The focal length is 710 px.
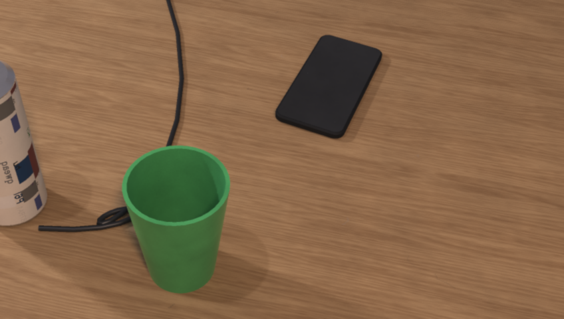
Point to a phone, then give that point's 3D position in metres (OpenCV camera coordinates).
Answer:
(329, 86), at (0.046, -0.071, 0.694)

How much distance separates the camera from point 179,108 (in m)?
0.665

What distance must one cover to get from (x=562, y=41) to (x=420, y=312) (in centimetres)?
40.5

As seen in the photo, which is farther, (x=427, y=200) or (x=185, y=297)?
(x=427, y=200)

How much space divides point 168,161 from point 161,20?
30.0 cm

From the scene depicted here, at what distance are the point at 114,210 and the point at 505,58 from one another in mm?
439

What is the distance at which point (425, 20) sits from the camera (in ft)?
2.607

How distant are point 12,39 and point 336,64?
330mm

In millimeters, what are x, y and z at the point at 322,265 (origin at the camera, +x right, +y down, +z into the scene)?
(32, 83, 558)

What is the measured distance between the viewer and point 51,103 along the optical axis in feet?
2.186

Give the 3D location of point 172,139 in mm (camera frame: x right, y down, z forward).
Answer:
(-98, -18, 638)

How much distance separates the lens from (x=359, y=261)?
563 millimetres

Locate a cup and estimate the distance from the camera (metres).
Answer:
(177, 198), 0.534 metres

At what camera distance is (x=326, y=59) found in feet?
2.373

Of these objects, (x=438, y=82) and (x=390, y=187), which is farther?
(x=438, y=82)

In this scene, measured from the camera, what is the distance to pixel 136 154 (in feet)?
2.060

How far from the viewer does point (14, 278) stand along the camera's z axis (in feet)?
1.749

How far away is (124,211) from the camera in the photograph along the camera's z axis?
0.578 metres

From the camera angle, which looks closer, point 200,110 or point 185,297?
point 185,297
